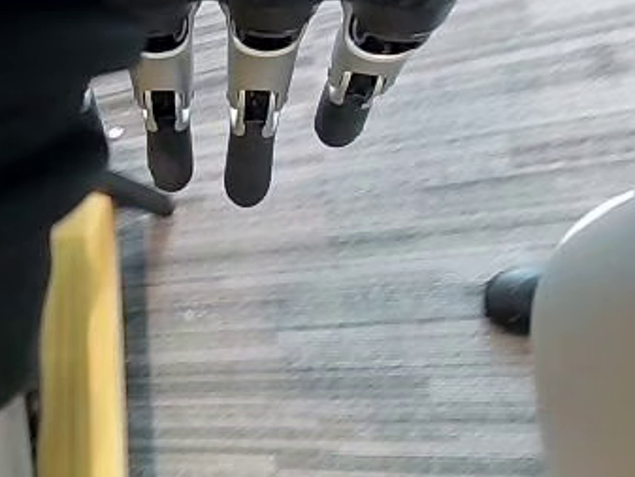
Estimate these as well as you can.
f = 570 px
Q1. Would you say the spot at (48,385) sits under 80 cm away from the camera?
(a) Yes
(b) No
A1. a

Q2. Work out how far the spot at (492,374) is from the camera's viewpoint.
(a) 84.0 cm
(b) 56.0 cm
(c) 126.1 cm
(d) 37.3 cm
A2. b

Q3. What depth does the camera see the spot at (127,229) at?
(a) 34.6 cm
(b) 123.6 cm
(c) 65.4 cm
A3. c

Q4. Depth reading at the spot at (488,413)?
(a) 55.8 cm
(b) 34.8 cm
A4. a

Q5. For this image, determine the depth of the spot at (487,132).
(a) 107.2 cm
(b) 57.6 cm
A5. b

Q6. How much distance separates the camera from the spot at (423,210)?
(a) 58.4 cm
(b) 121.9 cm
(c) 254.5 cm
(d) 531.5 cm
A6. a

